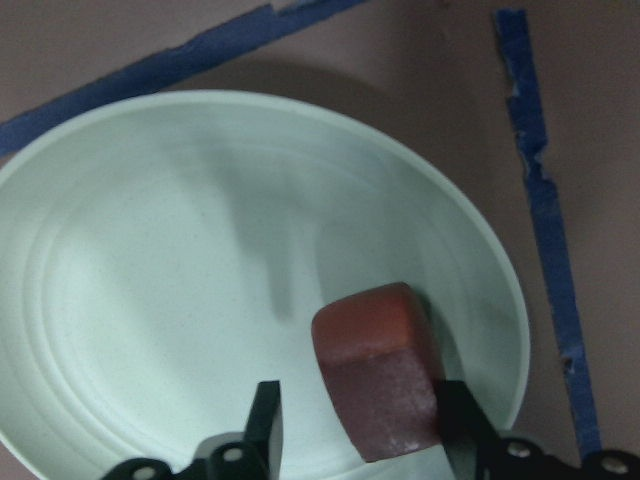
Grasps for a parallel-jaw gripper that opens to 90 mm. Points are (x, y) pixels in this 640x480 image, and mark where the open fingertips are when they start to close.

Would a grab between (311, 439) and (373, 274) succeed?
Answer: No

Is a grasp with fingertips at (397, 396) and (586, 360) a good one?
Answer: No

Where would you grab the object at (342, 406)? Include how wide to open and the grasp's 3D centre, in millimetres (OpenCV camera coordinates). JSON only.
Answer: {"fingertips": [[302, 372], [463, 330]], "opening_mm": 59, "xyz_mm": [21, 39, 165]}

